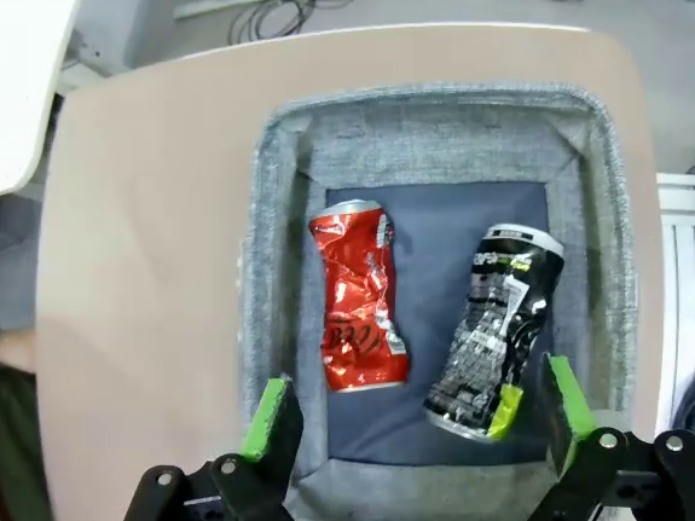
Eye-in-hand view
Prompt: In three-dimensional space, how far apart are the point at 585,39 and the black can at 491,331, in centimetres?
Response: 26.7

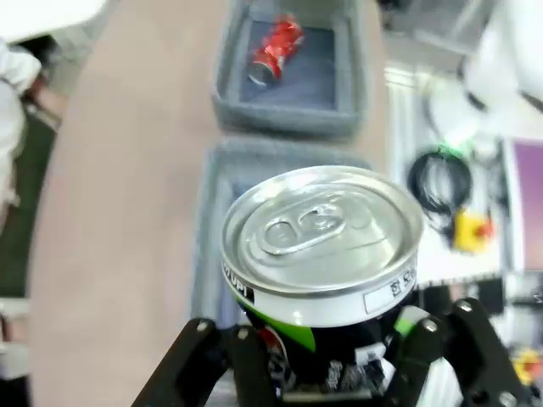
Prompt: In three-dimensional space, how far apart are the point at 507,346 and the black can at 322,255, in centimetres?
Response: 76.5

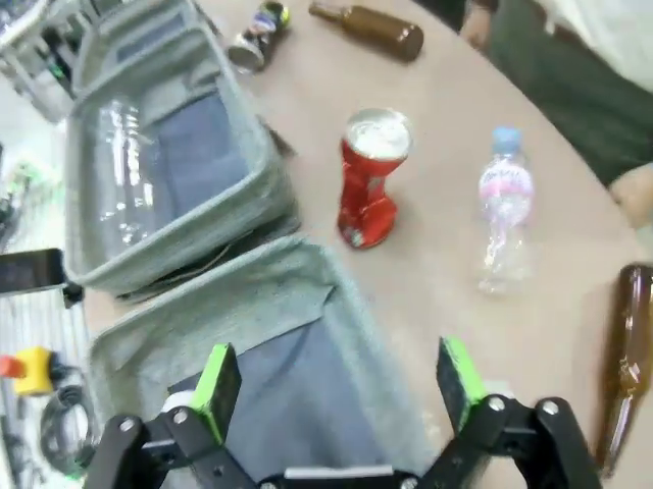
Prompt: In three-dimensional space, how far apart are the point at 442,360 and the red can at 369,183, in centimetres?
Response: 16.4

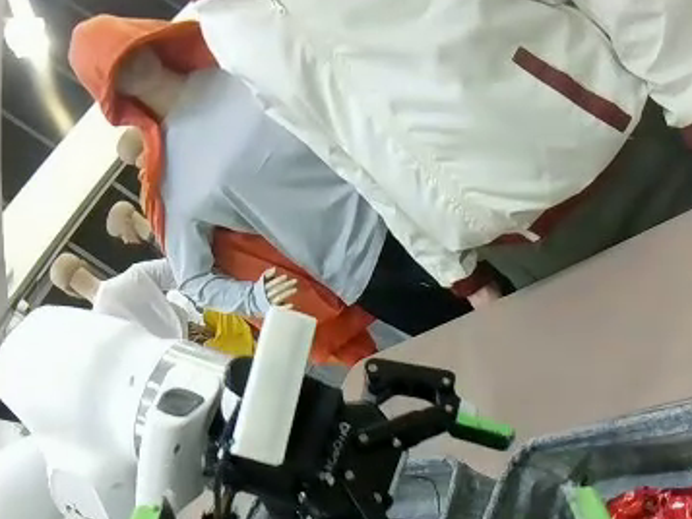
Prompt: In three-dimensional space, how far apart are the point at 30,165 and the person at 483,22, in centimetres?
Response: 564.6

